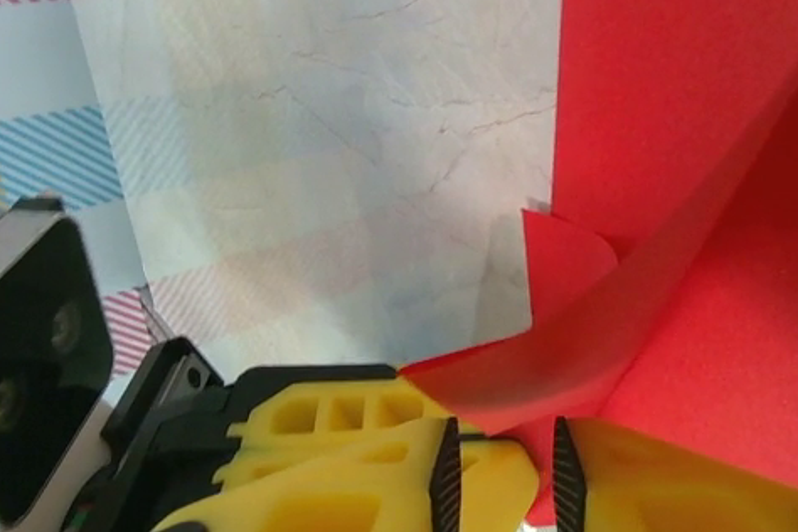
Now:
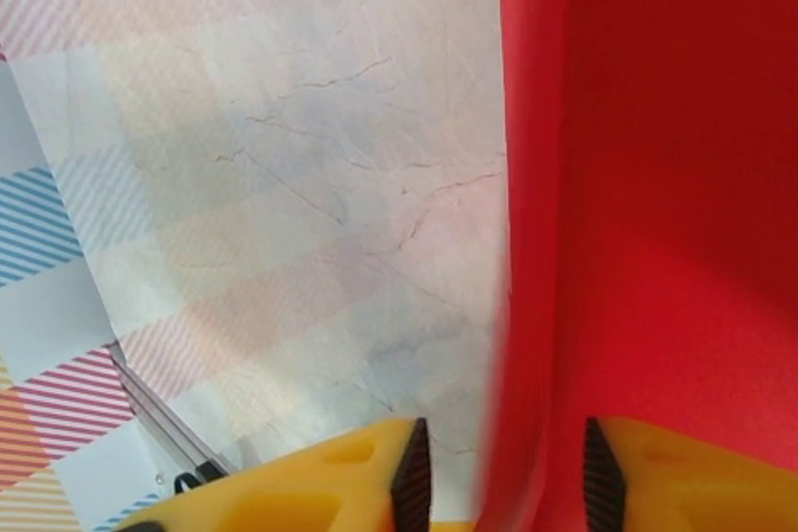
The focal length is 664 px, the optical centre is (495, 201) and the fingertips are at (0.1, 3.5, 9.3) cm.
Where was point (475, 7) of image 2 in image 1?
out of view
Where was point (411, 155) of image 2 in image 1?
[453, 91]
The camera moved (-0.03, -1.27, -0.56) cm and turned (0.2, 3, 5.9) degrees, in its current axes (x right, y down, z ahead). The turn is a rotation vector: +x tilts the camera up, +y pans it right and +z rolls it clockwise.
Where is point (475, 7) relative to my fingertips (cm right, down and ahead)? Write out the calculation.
Match in image 1: out of view, so can't triangulate
Depth ≈ 13.0 cm
Right of the camera = (x - centre x) · depth / focal length = (475 - 495) · 13.0 / 664 = -0.4 cm
Down from the camera = (y - centre y) · depth / focal length = (7 - 201) · 13.0 / 664 = -3.8 cm
From the fingertips = (right, down, depth) - fingertips = (-0.4, -3.8, 13.0) - (0.1, 3.5, 9.3) = (-0.5, -7.3, 3.7) cm
Is that point where the fingertips would close? no
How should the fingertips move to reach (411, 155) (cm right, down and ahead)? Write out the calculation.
Match in image 1: (453, 91)
Lens distortion: small
With the camera's turn undone = (453, 91) rotated by (-0.2, -3, -5.9) degrees = (407, 100)
Shift in y = 100 - 155 = -55 px
Pixels from centre = 100 - 201 = -101 px
Depth = (focal length · move down - pixels from centre · move ahead) / shift = (664 · (-1.27) - (-101) · (-0.56)) / (-55) = (-843.28 - 56.56) / (-55) = -899.84 / (-55) = 16.4 cm
Right of the camera = (x - centre x) · depth / focal length = (411 - 495) · 16.4 / 664 = -2.1 cm
Down from the camera = (y - centre y) · depth / focal length = (155 - 201) · 16.4 / 664 = -1.1 cm
From the fingertips = (right, down, depth) - fingertips = (-2.1, -1.1, 16.4) - (0.1, 3.5, 9.3) = (-2.2, -4.6, 7.1) cm
Is that point where the fingertips would close? no
